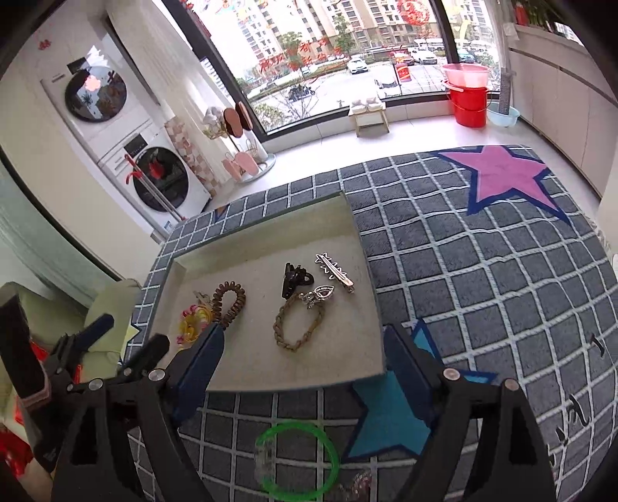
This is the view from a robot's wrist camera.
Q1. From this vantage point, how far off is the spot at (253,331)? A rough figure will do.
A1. 24 cm

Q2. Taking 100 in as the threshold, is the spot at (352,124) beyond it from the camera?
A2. no

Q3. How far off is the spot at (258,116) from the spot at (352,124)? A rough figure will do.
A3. 79 cm

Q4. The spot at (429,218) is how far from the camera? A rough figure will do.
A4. 24 cm

